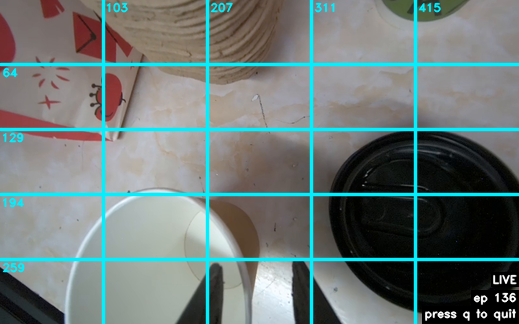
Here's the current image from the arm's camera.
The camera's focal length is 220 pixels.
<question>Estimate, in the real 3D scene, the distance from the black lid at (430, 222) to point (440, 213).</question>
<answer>0.8 centimetres</answer>
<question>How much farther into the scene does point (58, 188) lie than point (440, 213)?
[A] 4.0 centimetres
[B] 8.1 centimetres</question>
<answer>B</answer>
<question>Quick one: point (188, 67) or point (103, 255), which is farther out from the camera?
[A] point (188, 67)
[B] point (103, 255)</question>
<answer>A</answer>
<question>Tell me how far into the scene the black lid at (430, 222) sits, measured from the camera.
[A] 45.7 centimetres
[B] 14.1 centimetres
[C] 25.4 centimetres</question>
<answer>B</answer>
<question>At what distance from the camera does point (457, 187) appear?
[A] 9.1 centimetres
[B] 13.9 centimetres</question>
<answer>B</answer>
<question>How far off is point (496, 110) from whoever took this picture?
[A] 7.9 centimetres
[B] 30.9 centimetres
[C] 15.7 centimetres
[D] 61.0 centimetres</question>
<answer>C</answer>
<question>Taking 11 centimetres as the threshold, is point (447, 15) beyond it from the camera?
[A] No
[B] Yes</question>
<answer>B</answer>
